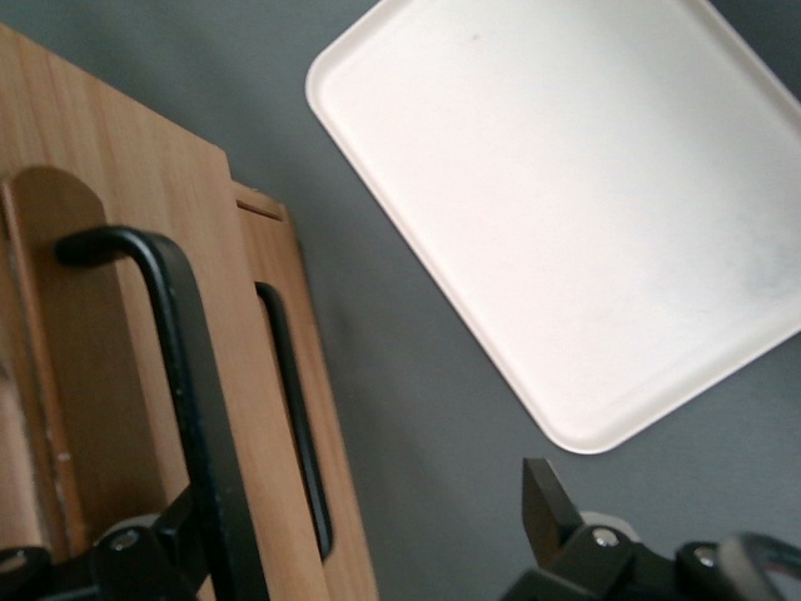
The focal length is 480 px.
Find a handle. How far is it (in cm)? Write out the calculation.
Location: (295, 401)
Endpoints: (267, 285), (330, 549)
Size in the image = sqrt((330 - 267)^2 + (549 - 285)^2) = 271 px
Physical size: about 15.8 cm
Distance from the camera = focal length * physical size / size in the image = 480 * 15.8 / 271 = 28.0 cm
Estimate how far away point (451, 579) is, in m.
0.381
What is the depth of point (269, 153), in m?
0.414
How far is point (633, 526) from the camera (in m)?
0.354
